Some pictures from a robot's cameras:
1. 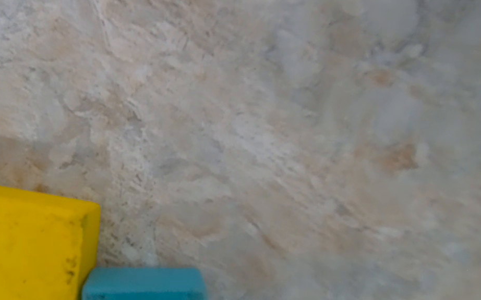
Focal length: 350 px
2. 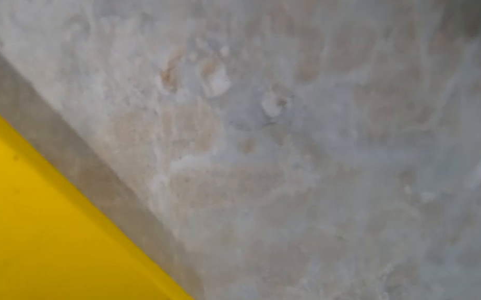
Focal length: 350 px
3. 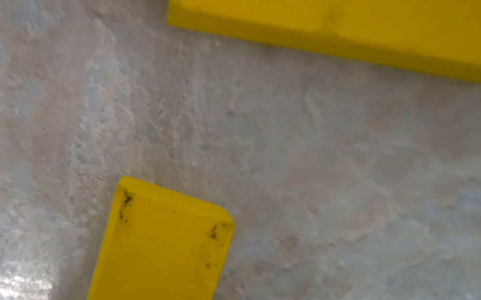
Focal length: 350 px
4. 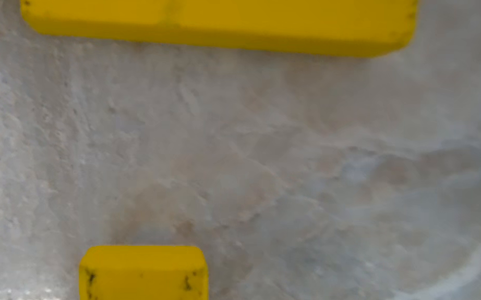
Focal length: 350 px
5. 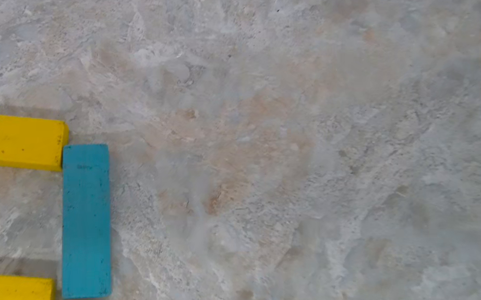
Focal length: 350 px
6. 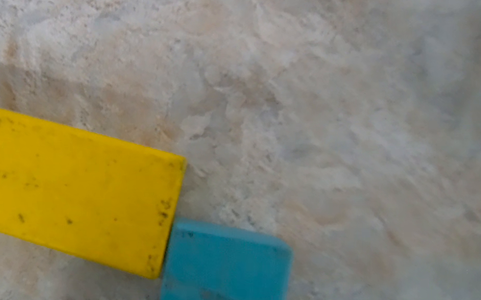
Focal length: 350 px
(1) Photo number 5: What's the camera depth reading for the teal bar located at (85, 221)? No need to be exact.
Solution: 20 cm.
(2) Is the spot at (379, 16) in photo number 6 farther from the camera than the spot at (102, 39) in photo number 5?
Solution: No.
